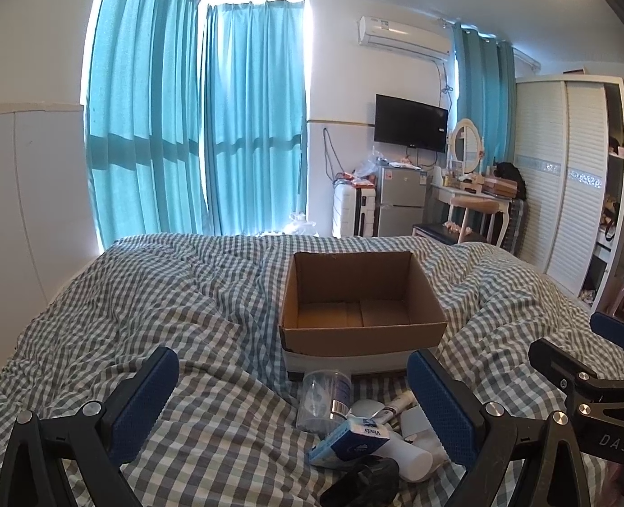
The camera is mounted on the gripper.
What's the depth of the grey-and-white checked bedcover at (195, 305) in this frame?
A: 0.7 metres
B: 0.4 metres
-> B
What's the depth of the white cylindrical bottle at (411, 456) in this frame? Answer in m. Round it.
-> 0.2 metres
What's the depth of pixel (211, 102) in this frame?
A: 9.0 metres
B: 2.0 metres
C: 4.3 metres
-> B
